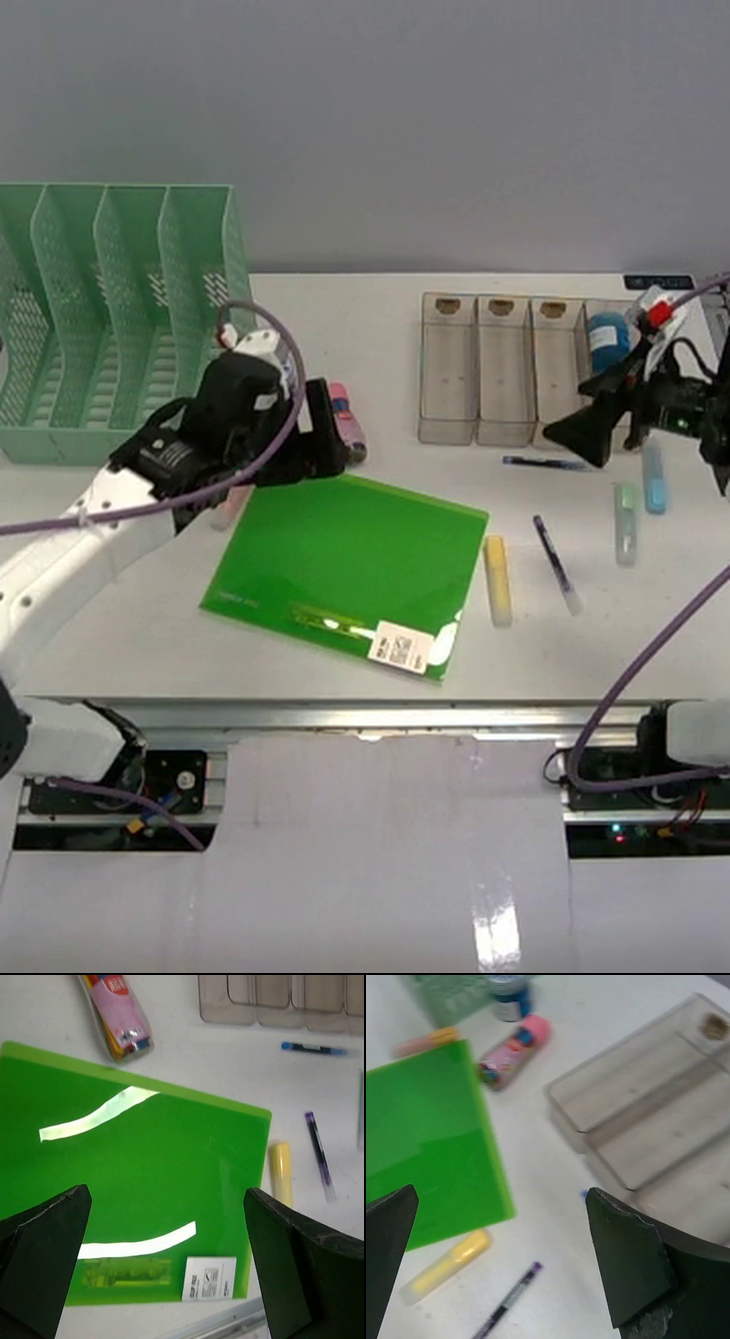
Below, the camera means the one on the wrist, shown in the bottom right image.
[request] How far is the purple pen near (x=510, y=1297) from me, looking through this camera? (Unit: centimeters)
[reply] 32.5 centimeters.
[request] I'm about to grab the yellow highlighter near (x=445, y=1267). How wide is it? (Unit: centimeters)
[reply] 2.4 centimeters.
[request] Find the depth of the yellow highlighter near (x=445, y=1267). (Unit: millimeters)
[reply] 338 millimeters.
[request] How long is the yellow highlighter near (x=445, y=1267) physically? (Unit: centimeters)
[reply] 12.7 centimeters.
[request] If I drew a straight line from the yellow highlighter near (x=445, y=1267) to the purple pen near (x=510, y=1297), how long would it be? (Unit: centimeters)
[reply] 8.0 centimeters.
